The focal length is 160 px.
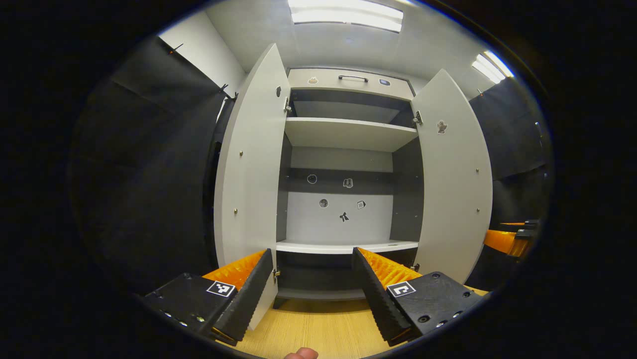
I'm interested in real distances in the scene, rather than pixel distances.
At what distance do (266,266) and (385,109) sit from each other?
2.165ft

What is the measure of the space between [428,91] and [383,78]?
167mm

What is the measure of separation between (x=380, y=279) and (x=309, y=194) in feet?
1.933

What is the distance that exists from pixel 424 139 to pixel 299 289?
70.0 centimetres

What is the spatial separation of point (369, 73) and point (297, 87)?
0.264 metres

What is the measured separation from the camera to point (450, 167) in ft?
0.966

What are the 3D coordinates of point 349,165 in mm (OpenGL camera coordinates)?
(138, 78, -669)

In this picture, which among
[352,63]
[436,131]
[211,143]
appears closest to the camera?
[436,131]

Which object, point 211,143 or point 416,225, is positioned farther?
point 211,143

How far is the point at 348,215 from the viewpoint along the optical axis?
653 millimetres

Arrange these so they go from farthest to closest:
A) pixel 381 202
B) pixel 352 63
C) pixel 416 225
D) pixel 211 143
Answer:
pixel 352 63 > pixel 211 143 > pixel 381 202 > pixel 416 225

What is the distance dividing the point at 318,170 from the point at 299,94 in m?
0.353

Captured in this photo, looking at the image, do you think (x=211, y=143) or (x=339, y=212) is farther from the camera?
(x=211, y=143)

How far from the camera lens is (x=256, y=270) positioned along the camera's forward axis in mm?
96

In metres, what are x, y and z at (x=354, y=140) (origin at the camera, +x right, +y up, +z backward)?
(0.139, 0.175, -0.565)

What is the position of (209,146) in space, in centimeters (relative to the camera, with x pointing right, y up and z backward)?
(-68.9, 25.3, -82.8)

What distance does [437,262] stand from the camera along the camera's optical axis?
0.283 metres

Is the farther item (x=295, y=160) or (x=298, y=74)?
(x=295, y=160)

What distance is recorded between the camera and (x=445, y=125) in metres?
0.300

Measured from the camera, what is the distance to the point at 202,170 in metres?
0.791

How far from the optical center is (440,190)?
0.333 m

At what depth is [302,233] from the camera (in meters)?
0.650

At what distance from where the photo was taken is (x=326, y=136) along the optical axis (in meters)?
0.555
